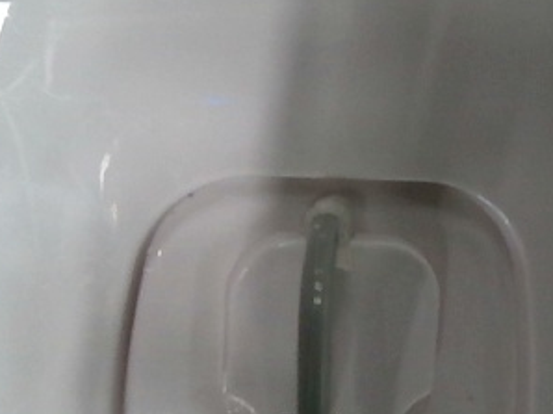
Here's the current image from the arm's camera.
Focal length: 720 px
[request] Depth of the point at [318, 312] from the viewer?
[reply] Approximately 17.4 centimeters
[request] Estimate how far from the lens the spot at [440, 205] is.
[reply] Approximately 19.0 centimeters
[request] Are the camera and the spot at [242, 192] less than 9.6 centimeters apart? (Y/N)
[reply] N
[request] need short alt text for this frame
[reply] Grey tube in a recessed white panel
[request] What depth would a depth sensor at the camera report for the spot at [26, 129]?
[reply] Approximately 18.3 centimeters
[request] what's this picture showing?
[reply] A glossy off-white surface with a rounded recess, and a grey tube-like piece running down from near the top of the recess.
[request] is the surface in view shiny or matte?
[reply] shiny
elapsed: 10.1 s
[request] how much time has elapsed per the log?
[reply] The elapsed time is 10.1 s.
